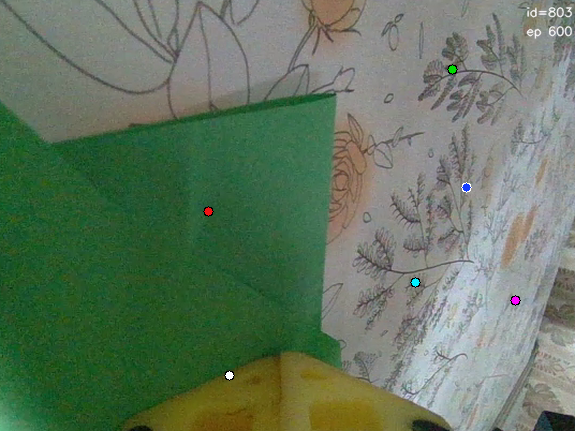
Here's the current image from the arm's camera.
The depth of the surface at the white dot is 80 mm.
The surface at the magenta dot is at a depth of 347 mm.
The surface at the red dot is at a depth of 68 mm.
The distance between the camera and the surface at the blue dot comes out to 168 mm.
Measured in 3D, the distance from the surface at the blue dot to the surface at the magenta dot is 229 mm.
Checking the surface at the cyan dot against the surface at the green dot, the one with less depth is the surface at the green dot.
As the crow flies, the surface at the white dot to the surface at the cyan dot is 92 mm.
